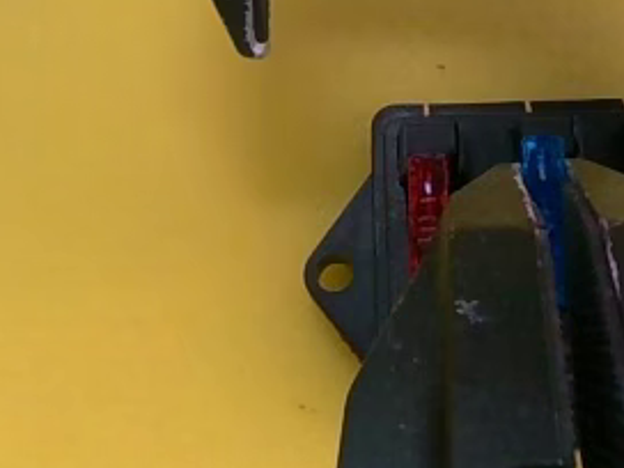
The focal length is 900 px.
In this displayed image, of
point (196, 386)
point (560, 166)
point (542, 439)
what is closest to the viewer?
point (542, 439)

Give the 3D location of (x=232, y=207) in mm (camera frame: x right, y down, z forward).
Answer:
(-12, -4, 142)

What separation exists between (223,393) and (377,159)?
0.130 feet

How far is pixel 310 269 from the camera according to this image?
0.428 ft

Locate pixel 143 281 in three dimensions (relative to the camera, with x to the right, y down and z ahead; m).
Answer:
(-0.024, 0.007, 0.141)

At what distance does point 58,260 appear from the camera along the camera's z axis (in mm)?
144

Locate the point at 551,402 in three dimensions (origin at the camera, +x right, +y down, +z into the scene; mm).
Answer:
(16, 11, 61)

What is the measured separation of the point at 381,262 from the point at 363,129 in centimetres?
2.6

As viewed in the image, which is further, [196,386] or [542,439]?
[196,386]

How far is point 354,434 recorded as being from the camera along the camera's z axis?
0.211 ft

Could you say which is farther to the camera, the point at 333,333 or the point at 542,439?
the point at 333,333

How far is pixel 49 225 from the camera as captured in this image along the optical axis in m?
0.15

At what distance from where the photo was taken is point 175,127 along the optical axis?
146 mm

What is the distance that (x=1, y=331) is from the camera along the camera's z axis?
14.3cm

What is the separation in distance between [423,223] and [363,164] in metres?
0.03

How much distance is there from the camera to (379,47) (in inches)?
5.74

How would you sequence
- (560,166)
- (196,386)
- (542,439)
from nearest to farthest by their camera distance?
(542,439), (560,166), (196,386)

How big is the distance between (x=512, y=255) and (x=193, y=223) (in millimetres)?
77

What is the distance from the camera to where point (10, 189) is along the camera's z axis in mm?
148

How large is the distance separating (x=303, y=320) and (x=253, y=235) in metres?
0.01

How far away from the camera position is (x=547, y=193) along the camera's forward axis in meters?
0.09

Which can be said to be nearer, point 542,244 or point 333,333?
point 542,244
